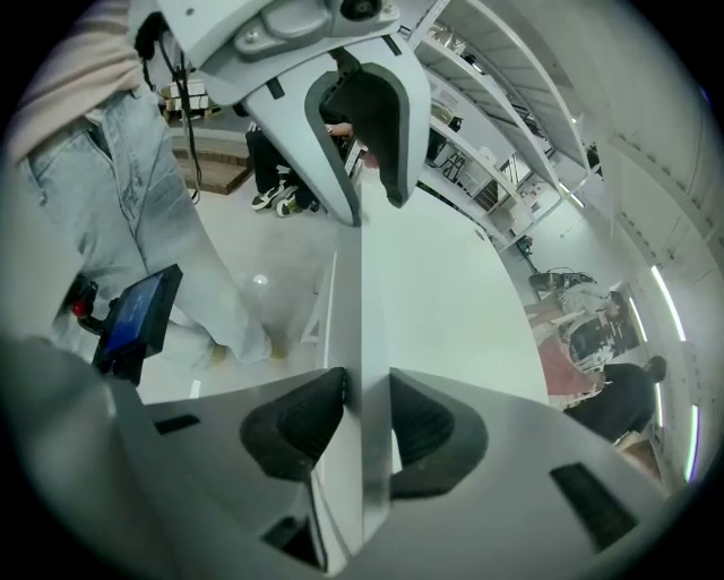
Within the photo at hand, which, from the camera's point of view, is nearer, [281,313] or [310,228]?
[281,313]

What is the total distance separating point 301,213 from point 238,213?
50.5 centimetres

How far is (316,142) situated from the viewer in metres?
0.066

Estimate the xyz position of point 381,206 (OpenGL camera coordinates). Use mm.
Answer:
(41, 168, -357)

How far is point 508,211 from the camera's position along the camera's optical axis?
1601mm

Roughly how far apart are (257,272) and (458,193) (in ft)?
6.396

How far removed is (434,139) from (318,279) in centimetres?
279.5

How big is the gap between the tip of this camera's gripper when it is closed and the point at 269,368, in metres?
0.854

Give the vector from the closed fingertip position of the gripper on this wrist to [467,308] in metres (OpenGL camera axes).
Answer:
(0.212, 0.002, -0.195)

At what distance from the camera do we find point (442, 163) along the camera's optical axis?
11.167 ft

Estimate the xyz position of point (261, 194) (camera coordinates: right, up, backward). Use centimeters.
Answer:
(-79.1, 69.1, -112.9)

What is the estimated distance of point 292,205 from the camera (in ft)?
3.982

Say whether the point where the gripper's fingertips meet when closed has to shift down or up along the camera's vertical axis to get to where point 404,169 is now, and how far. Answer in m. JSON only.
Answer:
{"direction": "up", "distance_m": 0.125}

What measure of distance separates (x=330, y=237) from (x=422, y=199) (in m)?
0.959

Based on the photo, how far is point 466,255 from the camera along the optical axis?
425 millimetres

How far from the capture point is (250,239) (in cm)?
102.3

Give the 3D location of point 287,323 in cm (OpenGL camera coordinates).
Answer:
(-41.6, -22.5, -88.3)

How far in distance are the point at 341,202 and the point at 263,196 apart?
4.699 feet

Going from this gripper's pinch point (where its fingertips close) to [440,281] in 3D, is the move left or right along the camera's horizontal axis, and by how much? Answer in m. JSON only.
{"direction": "right", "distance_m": 0.154}

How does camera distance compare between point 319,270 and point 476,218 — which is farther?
point 476,218

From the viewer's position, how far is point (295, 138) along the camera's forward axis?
2.41 inches

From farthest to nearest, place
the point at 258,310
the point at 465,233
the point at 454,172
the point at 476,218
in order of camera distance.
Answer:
the point at 454,172, the point at 476,218, the point at 258,310, the point at 465,233

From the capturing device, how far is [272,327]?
834mm

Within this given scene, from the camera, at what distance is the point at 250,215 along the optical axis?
1.110 m

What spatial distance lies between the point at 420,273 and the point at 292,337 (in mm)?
803

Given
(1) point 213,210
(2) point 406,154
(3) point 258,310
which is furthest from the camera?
(1) point 213,210

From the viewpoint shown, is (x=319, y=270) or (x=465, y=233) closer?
(x=465, y=233)
